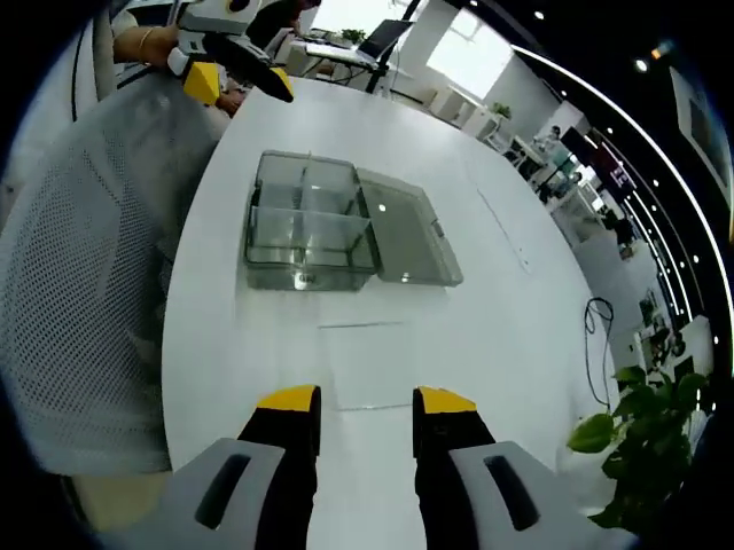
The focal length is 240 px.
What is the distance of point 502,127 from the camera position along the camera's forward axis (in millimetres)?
2560

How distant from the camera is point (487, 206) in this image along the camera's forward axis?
0.498 meters

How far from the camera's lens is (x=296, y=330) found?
199mm

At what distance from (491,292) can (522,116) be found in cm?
604.3

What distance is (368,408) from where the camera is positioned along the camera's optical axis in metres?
0.187

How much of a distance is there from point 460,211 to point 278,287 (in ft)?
1.189

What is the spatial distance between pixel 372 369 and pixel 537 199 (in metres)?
1.077

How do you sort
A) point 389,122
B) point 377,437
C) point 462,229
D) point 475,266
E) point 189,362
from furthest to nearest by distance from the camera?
point 389,122
point 462,229
point 475,266
point 377,437
point 189,362

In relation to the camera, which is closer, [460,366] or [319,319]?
[319,319]

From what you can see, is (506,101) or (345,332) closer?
(345,332)

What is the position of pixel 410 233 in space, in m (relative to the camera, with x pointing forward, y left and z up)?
(0.281, -0.050, 0.056)

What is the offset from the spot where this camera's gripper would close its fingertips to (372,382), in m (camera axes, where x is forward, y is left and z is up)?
(0.076, 0.000, -0.028)

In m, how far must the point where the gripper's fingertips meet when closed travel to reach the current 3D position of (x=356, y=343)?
0.091

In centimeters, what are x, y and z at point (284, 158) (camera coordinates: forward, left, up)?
(24.6, 9.6, 14.1)

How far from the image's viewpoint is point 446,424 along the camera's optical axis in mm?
72

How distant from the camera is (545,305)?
0.400 m

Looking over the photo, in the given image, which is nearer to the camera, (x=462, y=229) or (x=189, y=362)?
(x=189, y=362)

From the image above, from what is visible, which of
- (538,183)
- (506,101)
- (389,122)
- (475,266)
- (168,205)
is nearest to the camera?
(168,205)

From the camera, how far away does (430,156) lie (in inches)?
20.29

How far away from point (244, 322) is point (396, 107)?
82.1 cm

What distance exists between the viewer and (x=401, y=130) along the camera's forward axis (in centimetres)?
54.7

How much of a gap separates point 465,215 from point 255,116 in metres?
0.449

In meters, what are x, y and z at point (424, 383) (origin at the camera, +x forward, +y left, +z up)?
(0.219, -0.056, -0.102)

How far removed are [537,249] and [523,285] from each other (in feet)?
0.724

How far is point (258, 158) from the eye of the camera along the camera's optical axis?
29.0 centimetres

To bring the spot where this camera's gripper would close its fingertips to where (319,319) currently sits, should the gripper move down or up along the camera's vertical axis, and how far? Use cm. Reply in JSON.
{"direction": "up", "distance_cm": 2.7}

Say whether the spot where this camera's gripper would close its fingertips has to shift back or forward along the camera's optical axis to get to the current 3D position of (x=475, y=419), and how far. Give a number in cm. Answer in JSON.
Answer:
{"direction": "back", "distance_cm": 5.4}
